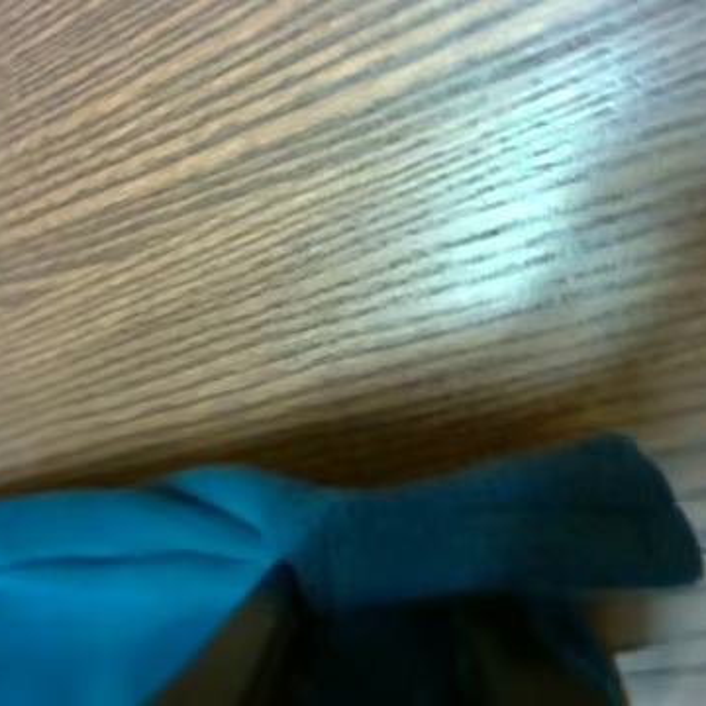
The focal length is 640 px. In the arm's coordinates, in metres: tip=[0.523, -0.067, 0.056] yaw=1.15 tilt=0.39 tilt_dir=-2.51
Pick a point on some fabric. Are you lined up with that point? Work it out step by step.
Fabric: at (44, 599)
Spot straight below the gripper: (468, 442)
Error right in the image ≈ -0.127 m
Error up in the image ≈ -0.064 m
Image right, in the arm's axes = (cos(yaw), sin(yaw)) = (cos(1.15), sin(1.15)) = (0.408, 0.913)
Image up, in the arm's axes = (-sin(yaw), cos(yaw)) = (-0.913, 0.408)
Move = error right × image right + error up × image up = -0.127 × (0.408, 0.913) + (-0.064) × (-0.913, 0.408) = (0.007, -0.142) m
Target = tip + move = (0.523, -0.067) + (0.007, -0.142) = (0.530, -0.209) m
Distance to move = √(0.007² + (-0.142)²) = 0.142 m
Lined up (within 0.02 m)? 0.142 ≥ 0.02, so no
